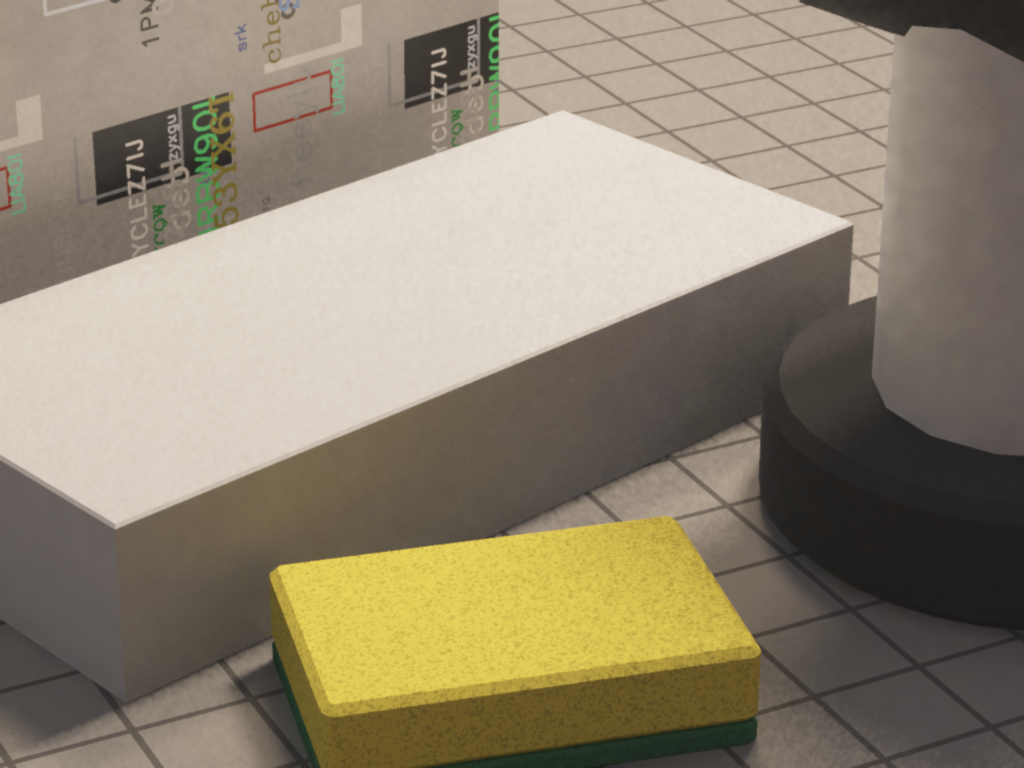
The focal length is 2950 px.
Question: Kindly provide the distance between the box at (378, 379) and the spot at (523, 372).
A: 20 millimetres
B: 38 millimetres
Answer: B

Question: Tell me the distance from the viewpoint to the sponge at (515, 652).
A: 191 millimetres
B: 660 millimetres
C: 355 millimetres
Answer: B

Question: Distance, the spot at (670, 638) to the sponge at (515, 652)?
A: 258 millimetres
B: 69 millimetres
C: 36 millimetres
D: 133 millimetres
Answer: C

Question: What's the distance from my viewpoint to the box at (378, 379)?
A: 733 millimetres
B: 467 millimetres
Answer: A

